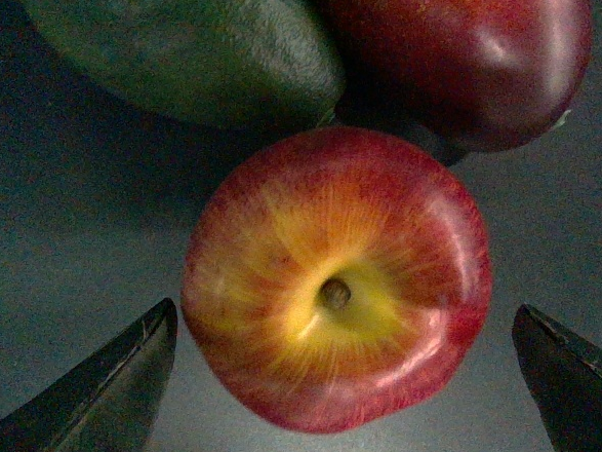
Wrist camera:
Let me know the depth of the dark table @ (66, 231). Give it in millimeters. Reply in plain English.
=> It's about 138 mm away.
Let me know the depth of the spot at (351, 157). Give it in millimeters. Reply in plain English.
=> It's about 83 mm away.
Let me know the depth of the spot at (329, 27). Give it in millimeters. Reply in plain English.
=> It's about 110 mm away.
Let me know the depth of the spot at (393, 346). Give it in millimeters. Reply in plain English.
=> It's about 86 mm away.
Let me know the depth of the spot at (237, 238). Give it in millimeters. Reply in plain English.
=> It's about 81 mm away.
